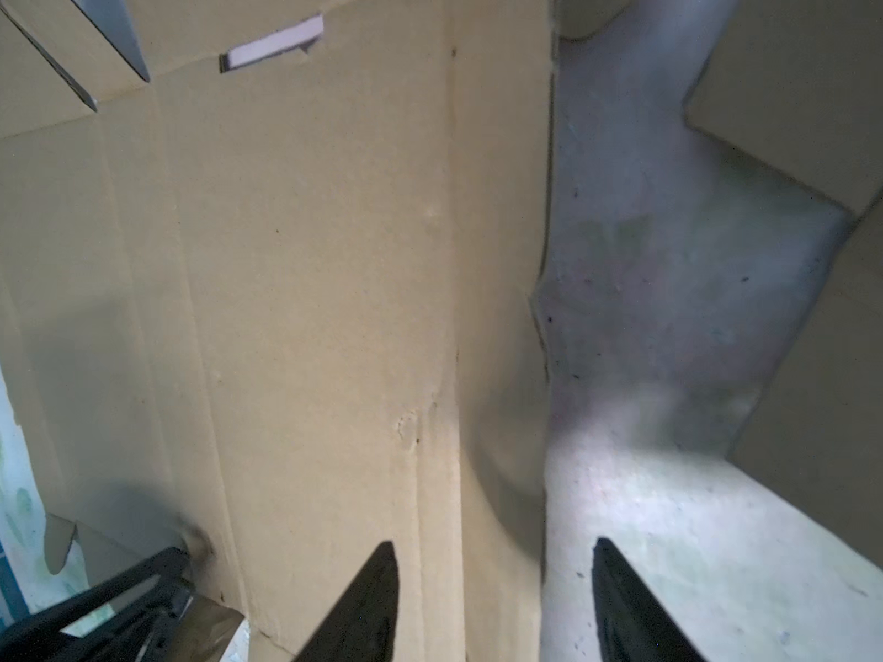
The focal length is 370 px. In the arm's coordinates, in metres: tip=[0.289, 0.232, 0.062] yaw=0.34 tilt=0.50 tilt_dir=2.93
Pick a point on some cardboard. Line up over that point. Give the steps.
Cardboard: pixel (254, 251)
Where the gripper would land: (537, 470)
Error right in the picture ≈ -0.130 m
Error up in the picture ≈ 0.073 m
Picture right, in the arm's axes = (cos(yaw), sin(yaw)) = (cos(0.34), sin(0.34)) = (0.943, 0.333)
Picture up, in the arm's axes = (-sin(yaw), cos(yaw)) = (-0.333, 0.943)
Move = error right × picture right + error up × picture up = -0.130 × (0.943, 0.333) + 0.073 × (-0.333, 0.943) = (-0.147, 0.026) m
Target = tip + move = (0.289, 0.232) + (-0.147, 0.026) = (0.142, 0.258) m
Length of the move = √((-0.147)² + 0.026²) = 0.149 m
Lined up before the move (within 0.02 m)? 0.149 ≥ 0.02, so no
